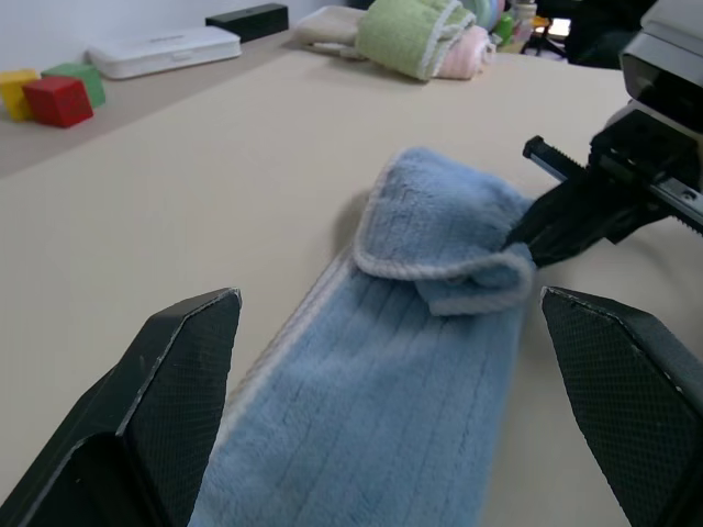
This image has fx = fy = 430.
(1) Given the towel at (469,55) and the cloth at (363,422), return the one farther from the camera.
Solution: the towel
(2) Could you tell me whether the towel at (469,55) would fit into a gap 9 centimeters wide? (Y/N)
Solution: Y
